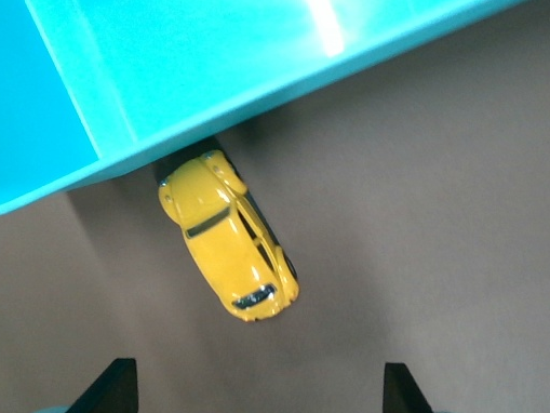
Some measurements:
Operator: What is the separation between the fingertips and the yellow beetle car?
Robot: around 8.7cm
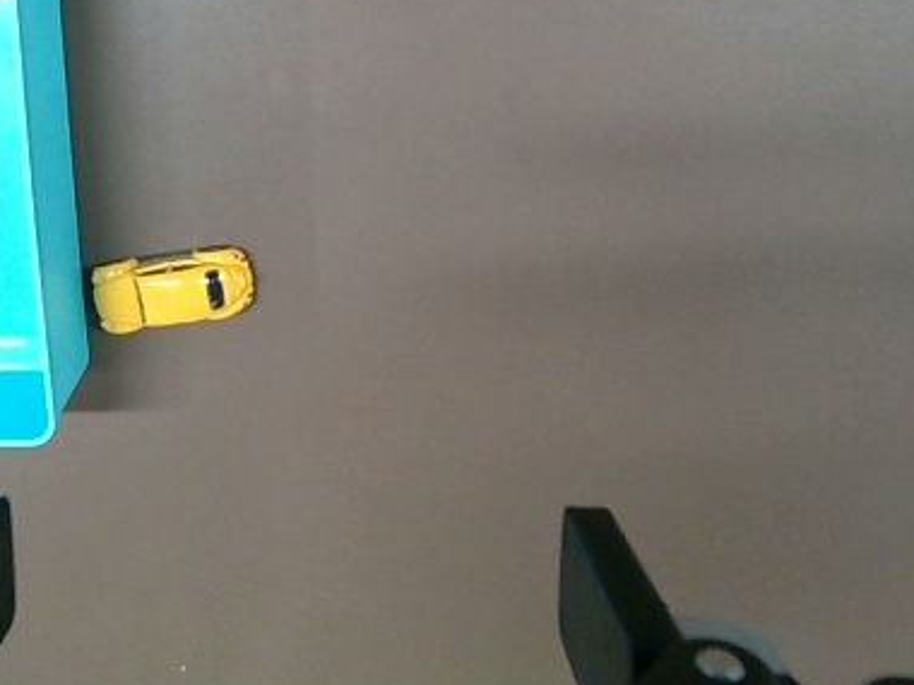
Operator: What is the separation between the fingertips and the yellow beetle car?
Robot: around 44.3cm
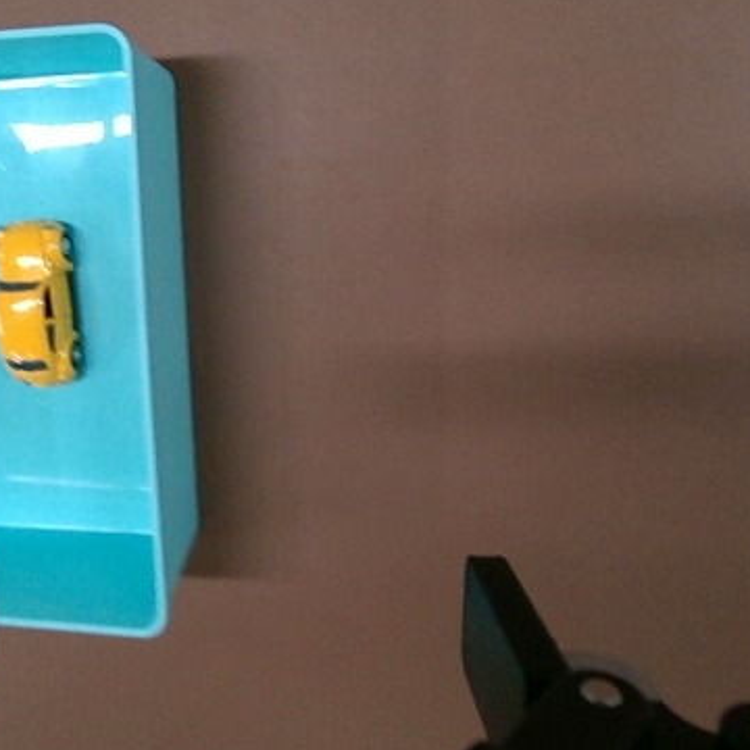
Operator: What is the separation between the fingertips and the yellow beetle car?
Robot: around 35.9cm
